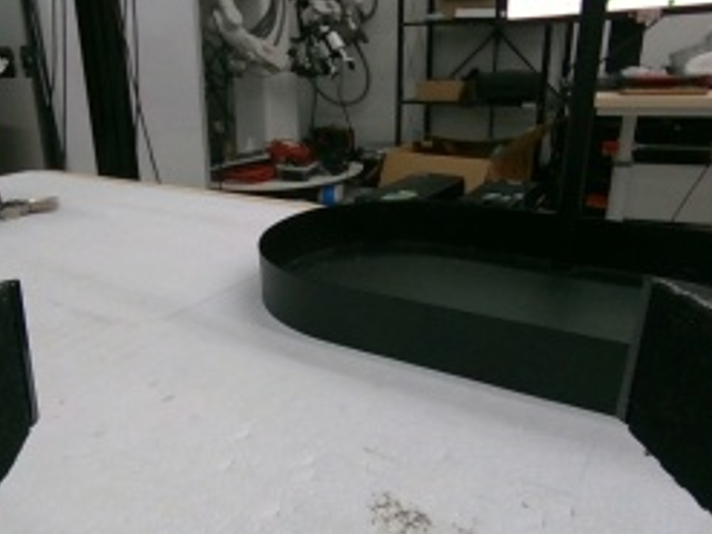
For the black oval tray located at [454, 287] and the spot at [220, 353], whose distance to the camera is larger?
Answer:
the black oval tray located at [454, 287]
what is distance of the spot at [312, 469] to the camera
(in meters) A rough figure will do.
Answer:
0.21 metres
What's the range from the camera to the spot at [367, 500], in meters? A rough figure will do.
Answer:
0.20 metres
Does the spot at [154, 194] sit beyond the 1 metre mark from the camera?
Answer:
no
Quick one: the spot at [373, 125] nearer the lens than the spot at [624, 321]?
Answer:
no
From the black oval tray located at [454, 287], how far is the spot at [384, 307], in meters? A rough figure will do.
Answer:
0.10 metres
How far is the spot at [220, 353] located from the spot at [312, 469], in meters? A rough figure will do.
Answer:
0.09 metres
